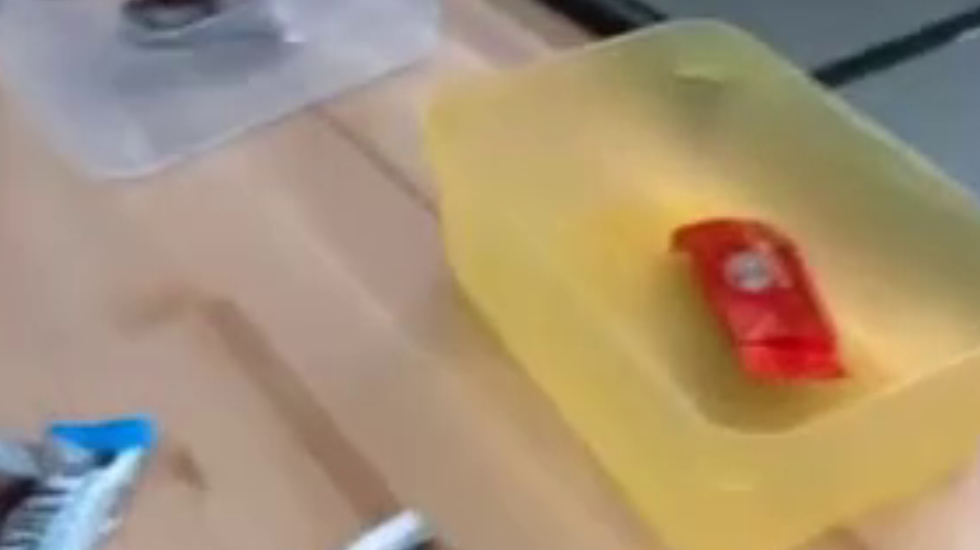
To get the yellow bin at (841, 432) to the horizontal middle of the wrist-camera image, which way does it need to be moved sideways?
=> Left
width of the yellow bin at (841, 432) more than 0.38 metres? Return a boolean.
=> False
